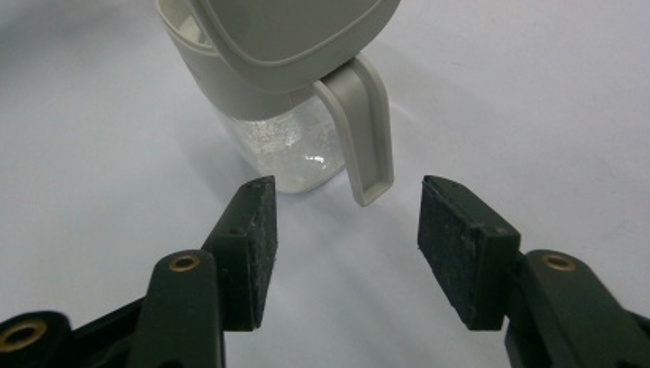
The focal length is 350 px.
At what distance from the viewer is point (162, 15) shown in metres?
0.138

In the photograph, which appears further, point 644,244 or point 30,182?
point 30,182

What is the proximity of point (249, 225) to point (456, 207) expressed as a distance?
49 millimetres

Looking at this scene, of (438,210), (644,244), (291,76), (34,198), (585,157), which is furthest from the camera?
(34,198)

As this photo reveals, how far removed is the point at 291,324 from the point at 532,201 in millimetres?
138

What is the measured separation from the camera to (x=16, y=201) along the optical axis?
241 millimetres

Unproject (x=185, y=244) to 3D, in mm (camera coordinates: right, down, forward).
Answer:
(-81, 35, 199)

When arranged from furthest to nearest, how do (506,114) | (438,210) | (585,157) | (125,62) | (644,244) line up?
(125,62) > (506,114) > (585,157) > (644,244) > (438,210)

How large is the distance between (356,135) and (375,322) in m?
0.089

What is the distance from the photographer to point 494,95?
221mm

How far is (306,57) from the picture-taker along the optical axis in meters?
0.109

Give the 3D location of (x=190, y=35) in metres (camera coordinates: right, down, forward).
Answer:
(-0.050, -0.055, 0.126)

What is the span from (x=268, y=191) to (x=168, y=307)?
0.148 ft

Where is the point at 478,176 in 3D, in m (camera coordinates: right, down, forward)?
(0.086, -0.004, 0.192)

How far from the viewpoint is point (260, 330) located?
166 mm

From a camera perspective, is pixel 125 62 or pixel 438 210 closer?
pixel 438 210

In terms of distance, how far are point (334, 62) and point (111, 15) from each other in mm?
358

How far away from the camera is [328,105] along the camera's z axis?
0.396ft

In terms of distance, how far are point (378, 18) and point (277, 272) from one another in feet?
0.423

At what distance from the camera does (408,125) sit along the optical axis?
0.219 meters

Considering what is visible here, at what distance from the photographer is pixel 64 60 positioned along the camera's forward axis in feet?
1.077

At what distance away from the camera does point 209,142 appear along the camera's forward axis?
0.785 ft

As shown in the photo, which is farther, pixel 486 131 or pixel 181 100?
pixel 181 100
